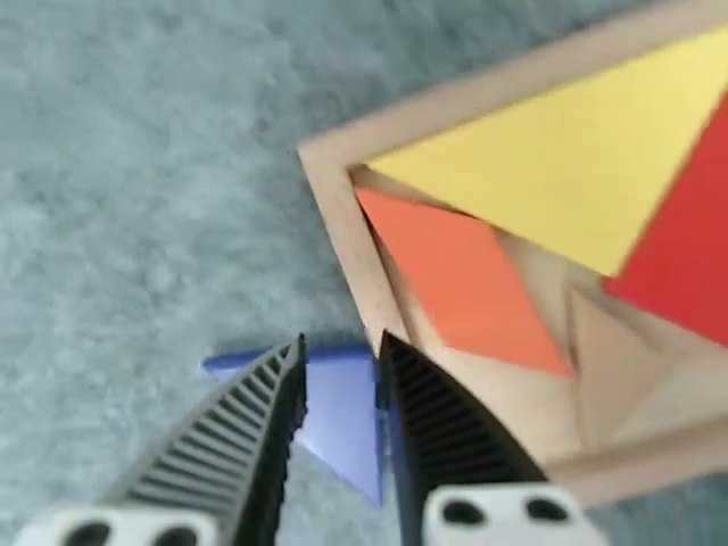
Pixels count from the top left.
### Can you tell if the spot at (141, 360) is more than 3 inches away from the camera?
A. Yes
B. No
A

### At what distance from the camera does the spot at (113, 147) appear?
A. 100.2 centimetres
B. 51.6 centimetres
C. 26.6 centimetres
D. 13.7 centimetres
D

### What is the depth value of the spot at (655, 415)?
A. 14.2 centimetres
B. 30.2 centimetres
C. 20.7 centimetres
A

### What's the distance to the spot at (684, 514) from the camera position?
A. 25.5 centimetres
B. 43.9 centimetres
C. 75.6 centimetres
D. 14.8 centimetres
D

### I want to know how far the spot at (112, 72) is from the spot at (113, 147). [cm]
1.9 centimetres

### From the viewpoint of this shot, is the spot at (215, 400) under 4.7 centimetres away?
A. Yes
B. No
B

